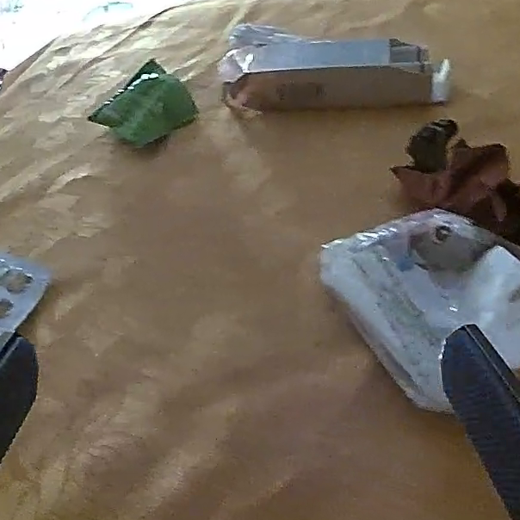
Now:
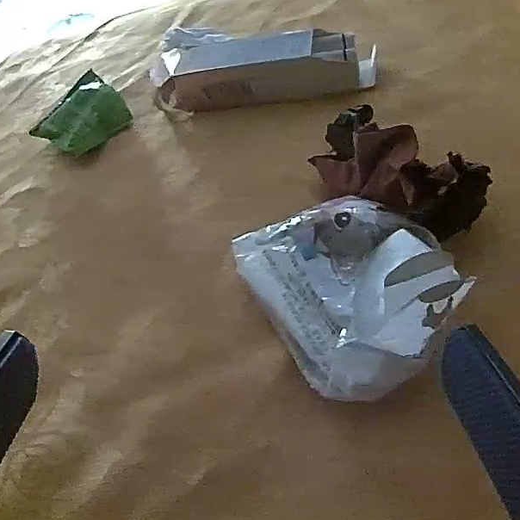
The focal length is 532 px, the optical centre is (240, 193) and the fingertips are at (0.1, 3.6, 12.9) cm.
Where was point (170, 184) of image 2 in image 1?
[242, 183]
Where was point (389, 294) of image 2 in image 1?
[508, 309]
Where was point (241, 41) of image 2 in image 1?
[314, 44]
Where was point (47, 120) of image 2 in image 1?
[108, 107]
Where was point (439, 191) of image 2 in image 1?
out of view
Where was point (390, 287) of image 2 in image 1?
[511, 303]
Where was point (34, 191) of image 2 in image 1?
[91, 179]
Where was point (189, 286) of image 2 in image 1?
[266, 290]
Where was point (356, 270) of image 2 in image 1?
[457, 284]
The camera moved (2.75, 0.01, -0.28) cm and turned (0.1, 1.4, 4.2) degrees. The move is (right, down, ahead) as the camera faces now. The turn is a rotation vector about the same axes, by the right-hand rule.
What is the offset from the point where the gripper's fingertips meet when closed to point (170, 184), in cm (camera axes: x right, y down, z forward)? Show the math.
Match in image 1: (242, 183)
Lens distortion: small
With the camera's turn undone = (242, 183) rotated by (-0.1, -1.4, -4.2) degrees = (228, 184)
Parallax in x = 228 − 170 = 58 px
Pixels from centre = 228 − 240 = -12 px
Depth = (focal length × move right − pixels from centre × move ahead) ÷ parallax = (532 × 2.75 − (-12) × (-0.28)) ÷ 58 = (1463 − 3.36) ÷ 58 = 1459.64 ÷ 58 = 25.2 cm
Right of the camera = (x − centre x) × depth ÷ focal length = (170 − 240) × 25.2 ÷ 532 = -3.3 cm
Down from the camera = (y − centre y) × depth ÷ focal length = (184 − 193) × 25.2 ÷ 532 = -0.4 cm
Offset = (right, down, depth) − fingertips = (-3.3, -0.4, 25.2) − (0.1, 3.6, 12.9) = (-3.4, -4.0, 12.3) cm
Is that point where the fingertips would close? no
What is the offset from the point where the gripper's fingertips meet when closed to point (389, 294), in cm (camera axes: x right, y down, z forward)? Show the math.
Match in image 1: (508, 309)
Lens distortion: too large to triangulate
Estimated depth ≈ 13.6 cm
Right of the camera ≈ 4.0 cm
Down from the camera ≈ 2.7 cm
Offset = (right, down, depth) − fingertips = (4.0, 2.7, 13.6) − (0.1, 3.6, 12.9) = (3.9, -0.9, 0.7) cm
Is that point where the fingertips would close? maybe
